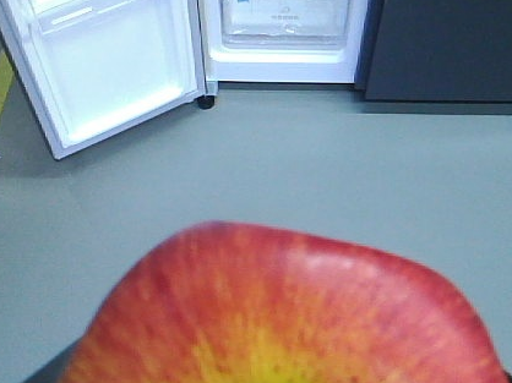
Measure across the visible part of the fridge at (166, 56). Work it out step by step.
Real span ≈ 77.1 cm
Edge pixels: (10, 56), (358, 56)
Span in pixels = 358 - 10 = 348 px
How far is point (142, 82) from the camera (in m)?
1.319
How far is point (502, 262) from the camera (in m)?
1.258
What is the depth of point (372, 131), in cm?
145.6
